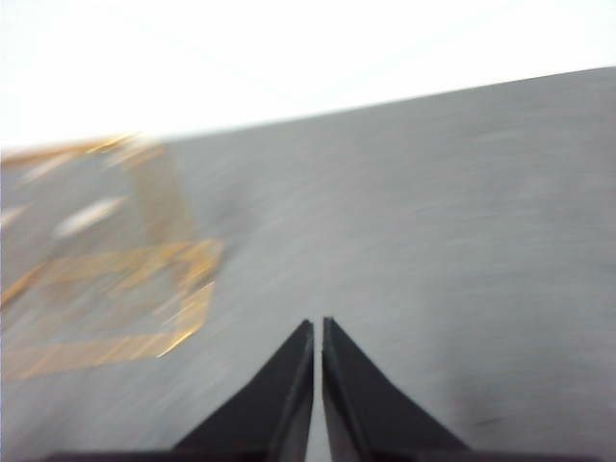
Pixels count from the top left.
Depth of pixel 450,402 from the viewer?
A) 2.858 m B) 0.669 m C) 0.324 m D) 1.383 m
C
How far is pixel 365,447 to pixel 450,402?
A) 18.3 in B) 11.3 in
B
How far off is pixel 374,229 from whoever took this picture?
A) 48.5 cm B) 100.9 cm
A
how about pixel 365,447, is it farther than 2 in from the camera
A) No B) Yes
B
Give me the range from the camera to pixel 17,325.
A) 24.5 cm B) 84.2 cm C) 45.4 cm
C
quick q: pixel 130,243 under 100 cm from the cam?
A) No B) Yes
B
